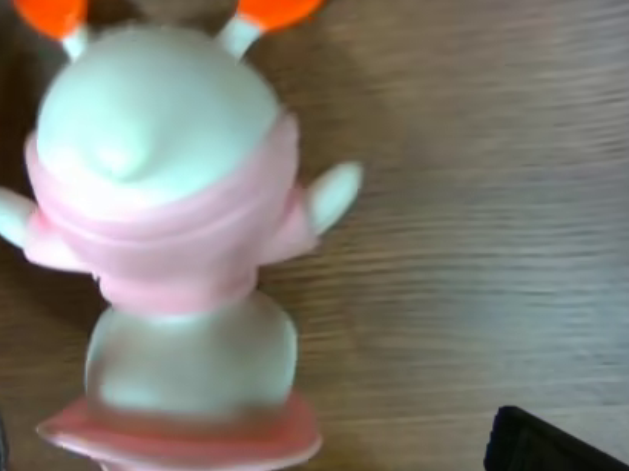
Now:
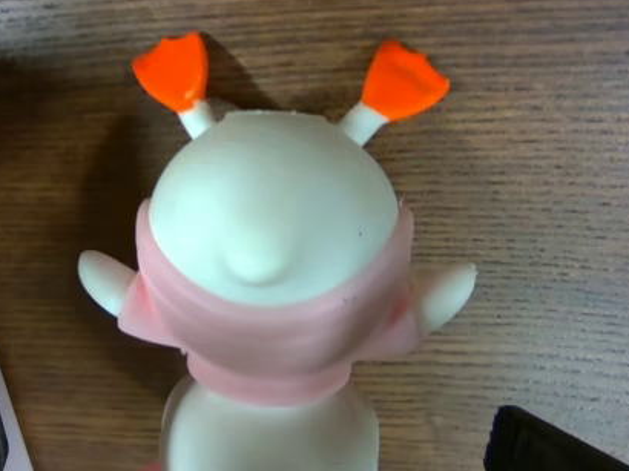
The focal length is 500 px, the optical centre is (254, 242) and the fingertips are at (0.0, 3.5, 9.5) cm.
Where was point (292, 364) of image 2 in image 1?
[187, 265]
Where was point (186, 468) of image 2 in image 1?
[111, 384]
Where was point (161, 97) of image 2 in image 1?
[43, 25]
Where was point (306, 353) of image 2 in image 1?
[195, 250]
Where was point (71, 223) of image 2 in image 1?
out of view
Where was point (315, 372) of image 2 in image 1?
[213, 272]
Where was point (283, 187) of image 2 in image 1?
[149, 91]
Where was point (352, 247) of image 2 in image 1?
[226, 143]
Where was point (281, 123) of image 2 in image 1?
[149, 35]
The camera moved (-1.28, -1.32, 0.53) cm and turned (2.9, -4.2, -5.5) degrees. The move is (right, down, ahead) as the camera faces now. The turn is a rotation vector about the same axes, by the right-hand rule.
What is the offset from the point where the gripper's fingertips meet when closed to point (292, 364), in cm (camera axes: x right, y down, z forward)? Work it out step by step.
Same point in image 1: (187, 265)
Lens distortion: small
Without the rotation = (187, 265) rotated by (-2.9, 4.2, 5.5) degrees = (221, 285)
Shift in y = 285 - 364 = -79 px
Pixels from centre = 285 - 242 = 43 px
Depth = (focal length * move down - pixels from centre * move ahead) / shift = (500 * (-1.32) - 43 * 0.53) / (-79) = (-660 - 22.79) / (-79) = -682.79 / (-79) = 8.6 cm
Right of the camera = (x - centre x) * depth / focal length = (292 - 254) * 8.6 / 500 = 0.7 cm
Down from the camera = (y - centre y) * depth / focal length = (364 - 242) * 8.6 / 500 = 2.1 cm
From the fingertips = (right, down, depth) - fingertips = (0.7, 2.1, 8.6) - (0.0, 3.5, 9.5) = (0.7, -1.4, -0.9) cm
Between the fingers? maybe
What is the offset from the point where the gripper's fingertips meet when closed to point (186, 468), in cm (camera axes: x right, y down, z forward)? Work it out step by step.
Same point in image 1: (111, 384)
Lens distortion: small
Without the rotation = (111, 384) rotated by (-2.9, 4.2, 5.5) degrees = (134, 396)
Shift in y = 396 - 468 = -72 px
Pixels from centre = 396 - 242 = 154 px
Depth = (focal length * move down - pixels from centre * move ahead) / shift = (500 * (-1.32) - 154 * 0.53) / (-72) = (-660 - 81.62) / (-72) = -741.62 / (-72) = 10.3 cm
Right of the camera = (x - centre x) * depth / focal length = (186 - 254) * 10.3 / 500 = -1.4 cm
Down from the camera = (y - centre y) * depth / focal length = (468 - 242) * 10.3 / 500 = 4.7 cm
From the fingertips = (right, down, depth) - fingertips = (-1.4, 4.7, 10.3) - (0.0, 3.5, 9.5) = (-1.4, 1.2, 0.8) cm
Between the fingers? maybe
